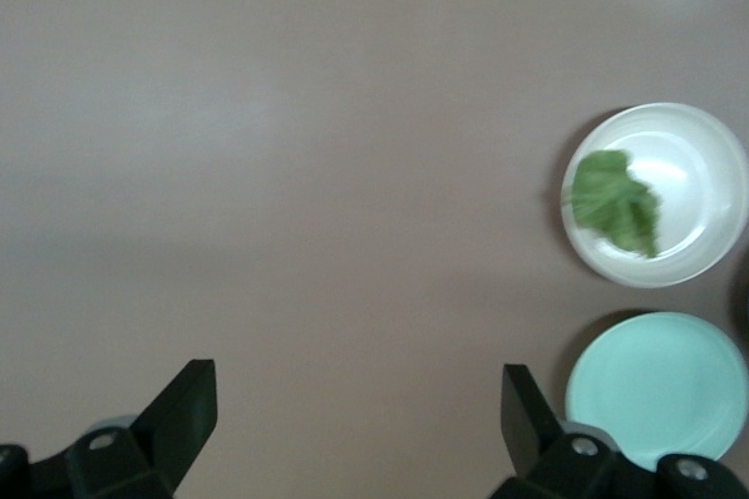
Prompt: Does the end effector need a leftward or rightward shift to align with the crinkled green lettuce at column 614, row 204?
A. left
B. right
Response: B. right

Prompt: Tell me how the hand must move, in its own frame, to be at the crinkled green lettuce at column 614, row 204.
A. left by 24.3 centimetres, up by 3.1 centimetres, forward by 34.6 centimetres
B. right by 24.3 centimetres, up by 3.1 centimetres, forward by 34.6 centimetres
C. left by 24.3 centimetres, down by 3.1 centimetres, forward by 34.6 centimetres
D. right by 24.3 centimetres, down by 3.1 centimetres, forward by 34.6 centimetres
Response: B. right by 24.3 centimetres, up by 3.1 centimetres, forward by 34.6 centimetres

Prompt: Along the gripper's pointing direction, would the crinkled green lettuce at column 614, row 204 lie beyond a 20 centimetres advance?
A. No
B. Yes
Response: B. Yes

